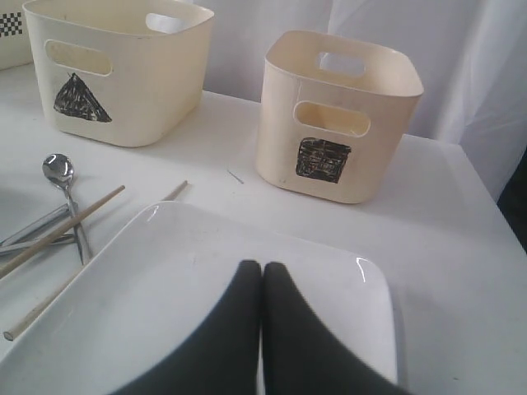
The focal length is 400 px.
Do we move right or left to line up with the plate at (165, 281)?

Left

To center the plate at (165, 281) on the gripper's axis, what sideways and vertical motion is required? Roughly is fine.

Left by 0.08 metres, then down by 0.12 metres

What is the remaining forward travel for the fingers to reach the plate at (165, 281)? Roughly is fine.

About 0.19 metres

